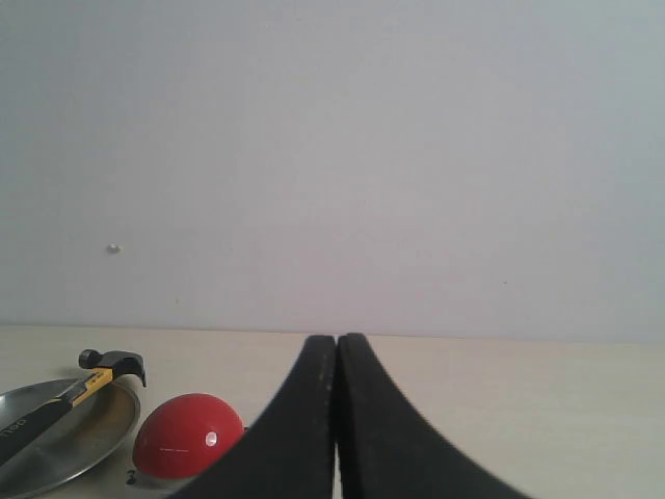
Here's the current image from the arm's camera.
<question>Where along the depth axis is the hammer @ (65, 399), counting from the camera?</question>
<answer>Maybe 20.6 inches.</answer>
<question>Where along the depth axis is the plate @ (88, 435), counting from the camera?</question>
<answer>Maybe 20.3 inches.</answer>
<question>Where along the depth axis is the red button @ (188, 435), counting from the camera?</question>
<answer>Maybe 16.1 inches.</answer>
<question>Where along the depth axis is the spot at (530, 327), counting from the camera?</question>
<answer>Maybe 26.7 inches.</answer>
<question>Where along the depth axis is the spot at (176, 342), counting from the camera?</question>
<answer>Maybe 28.3 inches.</answer>
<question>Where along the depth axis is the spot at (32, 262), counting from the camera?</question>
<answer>Maybe 29.6 inches.</answer>
